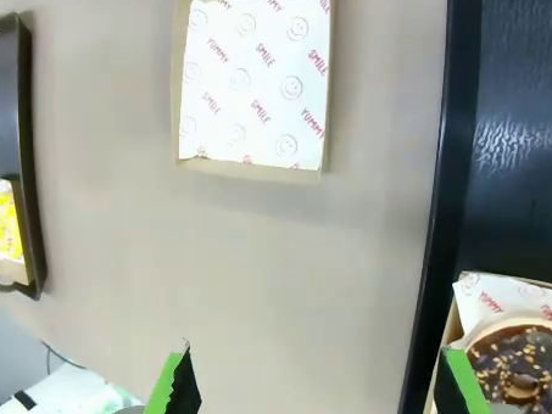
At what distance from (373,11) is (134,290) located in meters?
0.37

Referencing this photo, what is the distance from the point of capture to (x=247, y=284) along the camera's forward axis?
0.38 metres

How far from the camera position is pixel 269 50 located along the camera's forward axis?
31.9cm

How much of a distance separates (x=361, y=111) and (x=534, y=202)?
0.431ft

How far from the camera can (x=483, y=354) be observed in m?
0.25

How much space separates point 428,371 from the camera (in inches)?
11.61

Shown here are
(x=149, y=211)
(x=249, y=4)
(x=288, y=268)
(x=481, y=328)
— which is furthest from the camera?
(x=149, y=211)

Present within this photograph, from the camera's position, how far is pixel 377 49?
0.925ft

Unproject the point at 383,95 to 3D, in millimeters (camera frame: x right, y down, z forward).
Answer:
(71, -76, 287)

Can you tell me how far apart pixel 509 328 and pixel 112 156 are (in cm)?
38.9

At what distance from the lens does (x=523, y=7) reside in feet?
0.73

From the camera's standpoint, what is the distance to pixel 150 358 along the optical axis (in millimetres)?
483

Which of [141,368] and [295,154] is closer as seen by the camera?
[295,154]

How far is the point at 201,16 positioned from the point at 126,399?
722 mm

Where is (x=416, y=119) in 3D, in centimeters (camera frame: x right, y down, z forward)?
(9.2, -5.9, 28.0)

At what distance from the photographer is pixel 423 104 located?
0.902 feet

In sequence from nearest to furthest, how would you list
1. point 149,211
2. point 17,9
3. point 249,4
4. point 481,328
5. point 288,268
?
1. point 481,328
2. point 249,4
3. point 288,268
4. point 149,211
5. point 17,9

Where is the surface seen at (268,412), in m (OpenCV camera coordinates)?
(-0.010, 0.204, 0.408)

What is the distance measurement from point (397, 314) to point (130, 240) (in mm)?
281

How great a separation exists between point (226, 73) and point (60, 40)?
25.1 cm

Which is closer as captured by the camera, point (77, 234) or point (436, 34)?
point (436, 34)

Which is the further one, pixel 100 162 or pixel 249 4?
pixel 100 162

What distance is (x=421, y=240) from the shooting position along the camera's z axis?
0.30m
